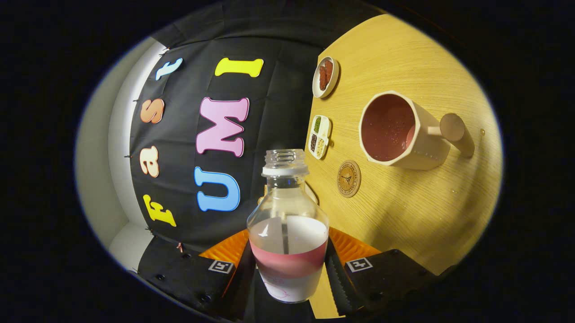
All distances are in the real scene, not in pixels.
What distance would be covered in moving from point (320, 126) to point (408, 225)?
1.586 ft

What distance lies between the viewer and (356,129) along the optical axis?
355 millimetres

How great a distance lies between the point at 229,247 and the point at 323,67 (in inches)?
33.16

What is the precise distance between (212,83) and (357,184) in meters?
0.896

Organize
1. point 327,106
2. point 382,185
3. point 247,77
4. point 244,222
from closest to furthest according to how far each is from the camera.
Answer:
point 382,185 → point 327,106 → point 247,77 → point 244,222

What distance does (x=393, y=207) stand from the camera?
0.212 meters

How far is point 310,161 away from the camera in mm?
659

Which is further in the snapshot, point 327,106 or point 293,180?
point 327,106

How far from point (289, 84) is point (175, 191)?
1.012 m

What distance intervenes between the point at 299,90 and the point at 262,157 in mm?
472

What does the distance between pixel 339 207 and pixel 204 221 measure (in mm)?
876

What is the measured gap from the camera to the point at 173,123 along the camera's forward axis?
61.9 cm

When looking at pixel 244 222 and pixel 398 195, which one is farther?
pixel 244 222

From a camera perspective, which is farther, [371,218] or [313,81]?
[313,81]

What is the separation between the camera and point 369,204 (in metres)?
0.277

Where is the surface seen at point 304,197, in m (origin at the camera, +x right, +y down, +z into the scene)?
(0.009, 0.025, 0.106)

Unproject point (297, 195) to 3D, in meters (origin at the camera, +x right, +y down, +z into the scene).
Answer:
(0.004, 0.023, 0.103)

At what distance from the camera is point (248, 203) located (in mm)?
812

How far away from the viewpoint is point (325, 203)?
18.19 inches

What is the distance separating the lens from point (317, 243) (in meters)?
0.091

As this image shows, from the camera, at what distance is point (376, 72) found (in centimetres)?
25.5

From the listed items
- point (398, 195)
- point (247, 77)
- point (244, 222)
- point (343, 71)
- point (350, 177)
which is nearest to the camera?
point (398, 195)

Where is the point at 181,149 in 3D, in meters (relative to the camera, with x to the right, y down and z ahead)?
(-0.643, -0.121, 0.667)
